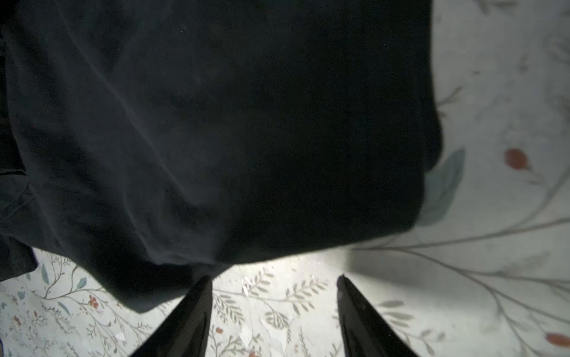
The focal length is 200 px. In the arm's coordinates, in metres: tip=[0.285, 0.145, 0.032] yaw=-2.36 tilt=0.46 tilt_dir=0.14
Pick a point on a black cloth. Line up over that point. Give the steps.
Black cloth: pixel (226, 133)
Spot straight below the gripper: (287, 259)
Gap right in the picture ≈ -0.022 m
Gap up in the picture ≈ 0.067 m
Picture right, in the arm's axes = (cos(yaw), sin(yaw)) = (cos(-2.36), sin(-2.36)) = (-0.710, -0.704)
Picture up, in the arm's axes = (-sin(yaw), cos(yaw)) = (0.704, -0.710)
Move = gap right × picture right + gap up × picture up = -0.022 × (-0.710, -0.704) + 0.067 × (0.704, -0.710) = (0.063, -0.032) m
Goal = tip + move = (0.285, 0.145) + (0.063, -0.032) = (0.348, 0.113) m
Length of the move = √(0.063² + (-0.032)²) = 0.071 m
Lined up before moving (within 0.02 m)? 0.071 ≥ 0.02, so no
